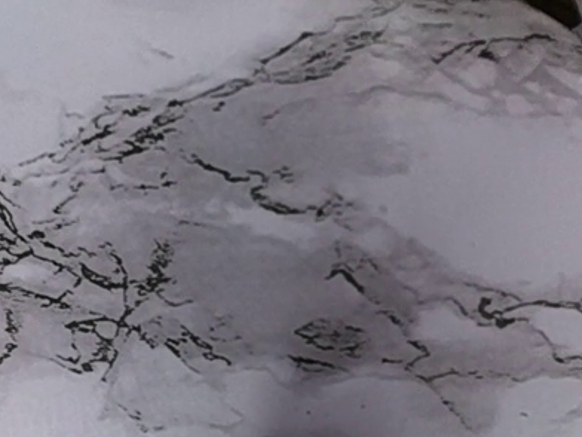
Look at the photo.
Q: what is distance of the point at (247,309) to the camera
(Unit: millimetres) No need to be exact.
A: 107 mm
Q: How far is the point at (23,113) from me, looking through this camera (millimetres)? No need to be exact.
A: 109 mm
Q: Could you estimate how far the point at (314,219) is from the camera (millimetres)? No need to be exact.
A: 106 mm
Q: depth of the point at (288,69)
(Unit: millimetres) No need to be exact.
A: 106 mm
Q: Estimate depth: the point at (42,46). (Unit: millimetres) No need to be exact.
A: 109 mm
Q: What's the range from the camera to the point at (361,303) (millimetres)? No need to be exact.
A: 106 mm
